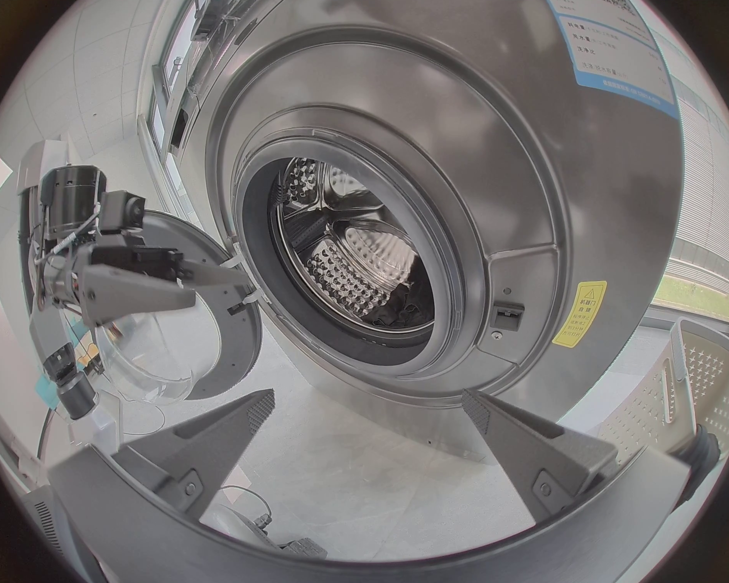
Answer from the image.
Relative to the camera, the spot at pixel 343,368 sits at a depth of 34.8 cm.
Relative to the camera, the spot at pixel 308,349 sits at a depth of 40.2 cm.
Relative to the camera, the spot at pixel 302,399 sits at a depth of 61.1 cm.
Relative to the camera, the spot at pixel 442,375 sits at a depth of 20.5 cm.
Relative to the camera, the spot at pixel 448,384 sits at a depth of 20.8 cm.
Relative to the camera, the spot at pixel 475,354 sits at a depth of 16.0 cm.
